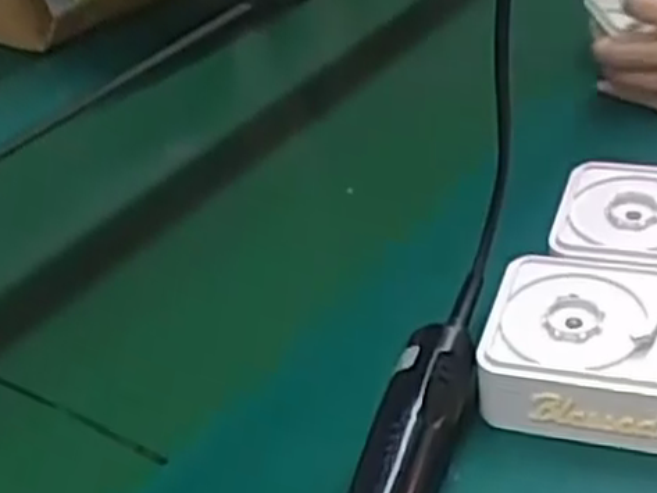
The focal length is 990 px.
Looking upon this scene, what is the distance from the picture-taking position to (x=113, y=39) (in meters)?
1.072

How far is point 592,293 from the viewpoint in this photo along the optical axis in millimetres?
523

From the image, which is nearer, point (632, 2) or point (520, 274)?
point (520, 274)

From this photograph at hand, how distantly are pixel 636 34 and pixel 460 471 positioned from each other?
0.394 meters

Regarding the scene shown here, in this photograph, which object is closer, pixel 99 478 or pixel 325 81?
pixel 99 478

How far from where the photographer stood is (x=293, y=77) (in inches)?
44.94

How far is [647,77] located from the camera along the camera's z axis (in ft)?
2.332

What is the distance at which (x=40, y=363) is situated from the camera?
633 mm

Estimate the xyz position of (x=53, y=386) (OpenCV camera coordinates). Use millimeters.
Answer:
(-167, 85, 616)

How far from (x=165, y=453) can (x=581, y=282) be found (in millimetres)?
247

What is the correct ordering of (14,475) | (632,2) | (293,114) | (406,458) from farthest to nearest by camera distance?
(293,114) > (632,2) > (14,475) > (406,458)

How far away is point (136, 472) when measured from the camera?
1.792 ft

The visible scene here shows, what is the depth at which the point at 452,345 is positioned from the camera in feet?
1.648

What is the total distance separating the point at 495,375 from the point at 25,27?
0.740 metres

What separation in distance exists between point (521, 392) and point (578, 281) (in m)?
0.076

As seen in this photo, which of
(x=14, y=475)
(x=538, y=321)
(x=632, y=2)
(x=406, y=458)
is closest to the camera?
(x=406, y=458)

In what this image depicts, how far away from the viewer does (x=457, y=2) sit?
37.66 inches

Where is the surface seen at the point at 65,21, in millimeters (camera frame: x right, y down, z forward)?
(-268, -231, 1039)

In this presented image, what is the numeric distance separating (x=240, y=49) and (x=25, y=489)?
2.102 ft

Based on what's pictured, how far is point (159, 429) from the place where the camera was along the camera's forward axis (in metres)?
0.574

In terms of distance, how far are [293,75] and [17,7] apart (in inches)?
11.81

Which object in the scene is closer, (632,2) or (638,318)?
(638,318)

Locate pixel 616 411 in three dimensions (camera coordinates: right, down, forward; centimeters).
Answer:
(14.0, 8.1, 47.5)
